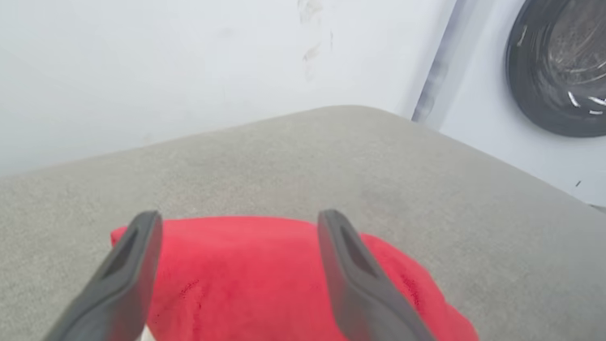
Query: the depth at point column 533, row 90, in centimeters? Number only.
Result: 110.2
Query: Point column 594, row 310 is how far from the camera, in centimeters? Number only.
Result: 32.0
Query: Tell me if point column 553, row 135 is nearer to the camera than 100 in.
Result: yes
